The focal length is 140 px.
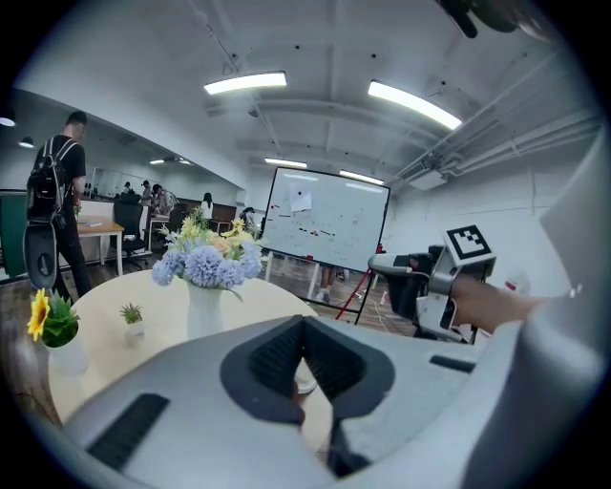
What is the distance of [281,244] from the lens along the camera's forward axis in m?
1.447

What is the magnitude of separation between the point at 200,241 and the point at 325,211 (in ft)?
4.038

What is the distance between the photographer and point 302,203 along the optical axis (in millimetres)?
1384

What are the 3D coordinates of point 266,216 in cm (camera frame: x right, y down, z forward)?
(-38.7, -29.1, 145.0)

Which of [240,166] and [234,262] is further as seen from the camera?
[240,166]

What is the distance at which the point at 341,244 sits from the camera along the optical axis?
53.13 inches

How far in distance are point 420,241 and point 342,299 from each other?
8.478 feet

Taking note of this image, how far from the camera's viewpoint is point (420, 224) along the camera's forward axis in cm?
314.0

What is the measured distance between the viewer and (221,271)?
0.598 ft

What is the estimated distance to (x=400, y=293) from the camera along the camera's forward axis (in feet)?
0.603

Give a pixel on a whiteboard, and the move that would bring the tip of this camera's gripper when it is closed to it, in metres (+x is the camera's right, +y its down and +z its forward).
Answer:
(326, 221), offset (0.211, -0.277, 1.247)

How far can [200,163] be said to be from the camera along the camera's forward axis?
261.3 cm

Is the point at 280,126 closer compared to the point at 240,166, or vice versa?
the point at 280,126

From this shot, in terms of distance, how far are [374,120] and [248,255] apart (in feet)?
10.297

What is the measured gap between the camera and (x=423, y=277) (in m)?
0.158

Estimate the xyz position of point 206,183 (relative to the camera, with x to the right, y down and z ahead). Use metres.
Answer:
(-3.278, -2.041, 4.097)

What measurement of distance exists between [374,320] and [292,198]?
201.6cm

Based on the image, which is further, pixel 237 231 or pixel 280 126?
pixel 280 126
